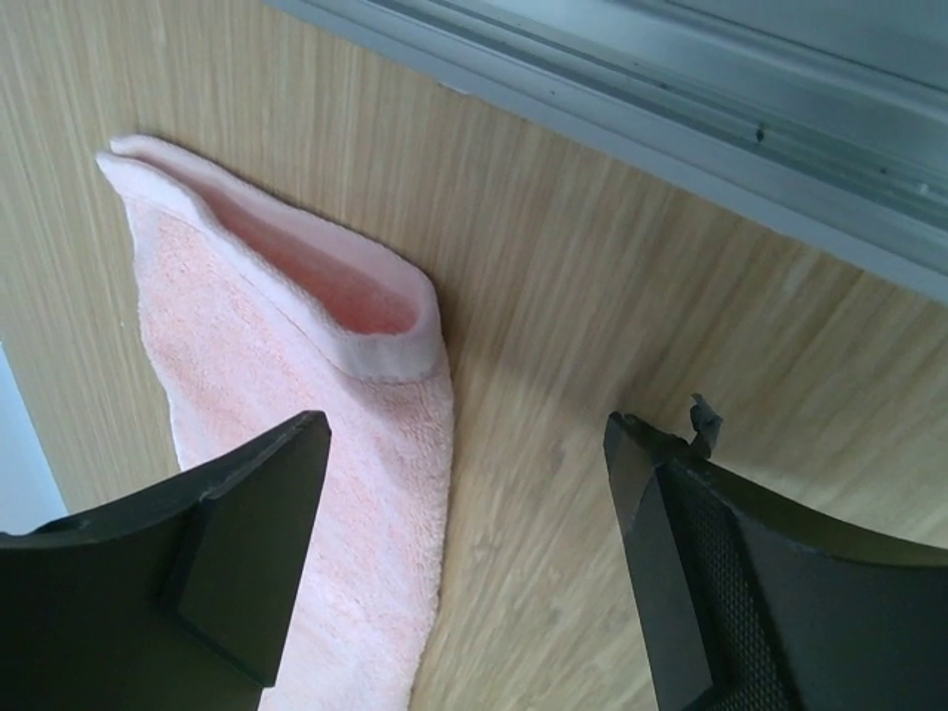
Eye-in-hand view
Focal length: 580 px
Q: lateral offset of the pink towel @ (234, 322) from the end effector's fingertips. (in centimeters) 9.0 cm left, roughly.
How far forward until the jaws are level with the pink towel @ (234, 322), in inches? Approximately 2.8 in.
